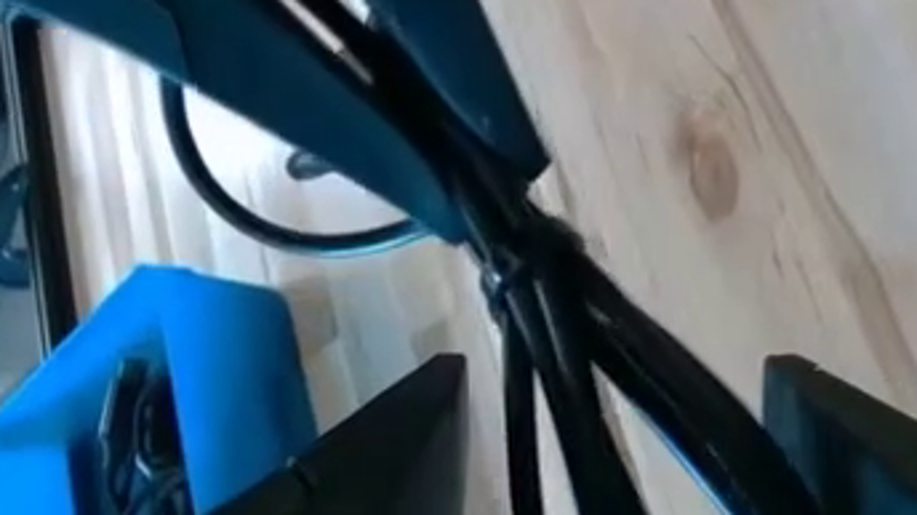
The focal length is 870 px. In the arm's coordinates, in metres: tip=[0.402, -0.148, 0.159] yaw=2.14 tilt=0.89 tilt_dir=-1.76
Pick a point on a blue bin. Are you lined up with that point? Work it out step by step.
Blue bin: pixel (206, 324)
Where the gripper would land if lowered vertically: (621, 411)
Error right in the picture ≈ -0.297 m
Error up in the picture ≈ 0.048 m
Picture right, in the arm's axes = (cos(yaw), sin(yaw)) = (cos(2.14), sin(2.14)) = (-0.539, 0.842)
Picture up, in the arm's axes = (-sin(yaw), cos(yaw)) = (-0.842, -0.539)
Move = error right × picture right + error up × picture up = -0.297 × (-0.539, 0.842) + 0.048 × (-0.842, -0.539) = (0.120, -0.276) m
Goal = tip + move = (0.402, -0.148) + (0.120, -0.276) = (0.522, -0.424) m
Distance to move = √(0.120² + (-0.276)²) = 0.301 m
Lined up (within 0.02 m)? 0.301 ≥ 0.02, so no
